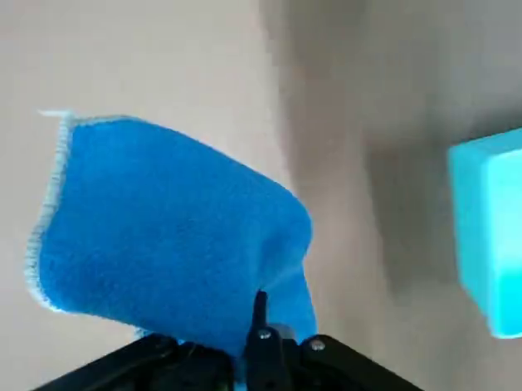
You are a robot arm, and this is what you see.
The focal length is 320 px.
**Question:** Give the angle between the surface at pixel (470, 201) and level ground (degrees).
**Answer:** roughly 84°

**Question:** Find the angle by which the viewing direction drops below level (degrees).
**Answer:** roughly 71°

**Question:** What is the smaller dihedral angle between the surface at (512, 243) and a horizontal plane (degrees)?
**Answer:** roughly 2°

